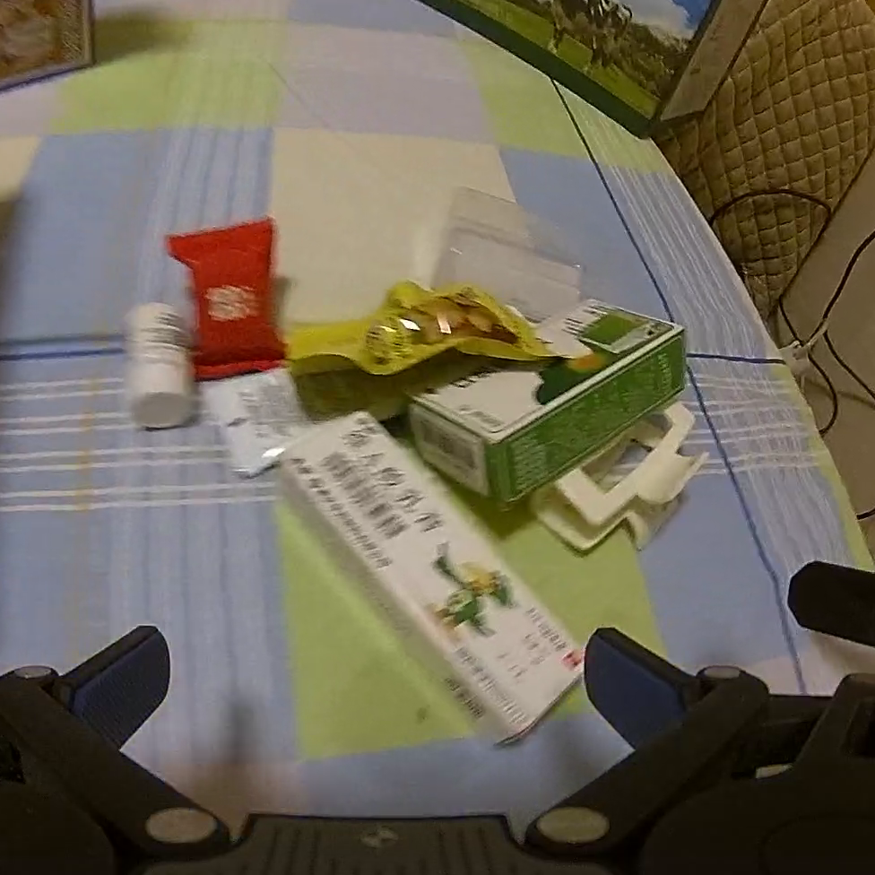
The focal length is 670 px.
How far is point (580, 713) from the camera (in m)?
0.23
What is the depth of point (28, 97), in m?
0.35
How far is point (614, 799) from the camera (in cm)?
6.4
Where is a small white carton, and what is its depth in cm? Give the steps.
Position in the image: (361, 491)
Opposite edges: (309, 430), (547, 711)
Size in pixels = sqrt((547 - 309)^2 + (711 - 430)^2) = 368 px
Actual size ≈ 12.8 cm
Depth = focal length * actual size / size in pixels = 670 * 12.8 / 368 = 23.3 cm
